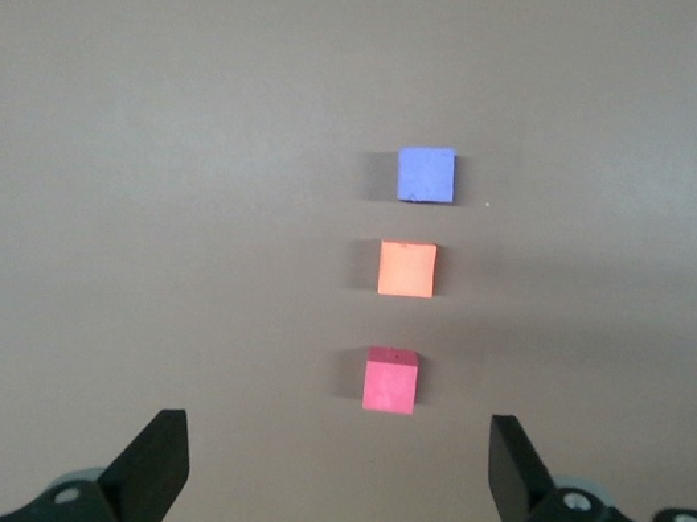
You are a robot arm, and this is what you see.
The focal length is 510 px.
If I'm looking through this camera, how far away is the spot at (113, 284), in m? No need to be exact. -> 0.68 m.
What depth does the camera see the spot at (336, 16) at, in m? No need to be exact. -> 0.61 m.
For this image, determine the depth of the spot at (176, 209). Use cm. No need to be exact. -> 66 cm.
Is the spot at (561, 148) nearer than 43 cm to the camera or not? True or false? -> False.
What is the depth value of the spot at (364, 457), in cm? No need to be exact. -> 68 cm.
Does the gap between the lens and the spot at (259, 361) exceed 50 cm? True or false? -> True.
